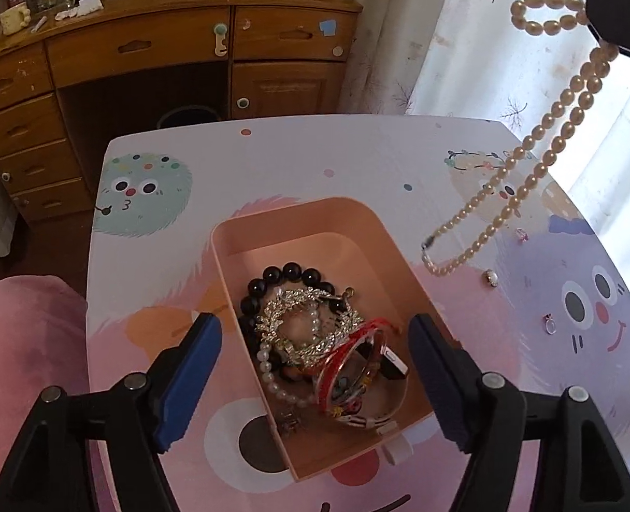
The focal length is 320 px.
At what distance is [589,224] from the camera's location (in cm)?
38.7

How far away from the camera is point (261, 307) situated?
23.1 centimetres

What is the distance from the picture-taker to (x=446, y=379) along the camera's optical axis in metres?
0.08

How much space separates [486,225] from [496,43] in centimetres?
42.3

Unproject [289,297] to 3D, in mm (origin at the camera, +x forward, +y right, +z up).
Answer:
(237, -19, -31)

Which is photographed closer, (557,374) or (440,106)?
(557,374)

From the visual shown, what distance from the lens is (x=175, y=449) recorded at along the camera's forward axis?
6.72 inches

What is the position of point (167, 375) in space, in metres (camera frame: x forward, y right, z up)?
(0.076, -0.040, -0.033)

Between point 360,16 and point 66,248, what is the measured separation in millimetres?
1235

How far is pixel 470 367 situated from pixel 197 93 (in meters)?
0.92

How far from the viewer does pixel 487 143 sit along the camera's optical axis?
0.45 m

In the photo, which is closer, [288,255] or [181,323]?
[181,323]

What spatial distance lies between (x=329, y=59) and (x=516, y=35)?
0.53 metres

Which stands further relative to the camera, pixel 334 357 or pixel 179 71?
pixel 179 71

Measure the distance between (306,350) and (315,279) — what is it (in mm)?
67

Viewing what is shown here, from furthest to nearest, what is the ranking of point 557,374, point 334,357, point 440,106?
point 440,106, point 557,374, point 334,357

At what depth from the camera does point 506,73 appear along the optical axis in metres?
0.47

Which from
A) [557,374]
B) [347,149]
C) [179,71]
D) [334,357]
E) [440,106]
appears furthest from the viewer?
[179,71]

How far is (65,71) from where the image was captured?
1.701 feet

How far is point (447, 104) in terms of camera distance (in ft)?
1.93

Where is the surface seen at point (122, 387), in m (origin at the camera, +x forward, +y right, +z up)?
(0.068, -0.051, -0.036)

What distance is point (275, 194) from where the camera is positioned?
30.8 centimetres

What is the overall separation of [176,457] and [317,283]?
0.552 feet
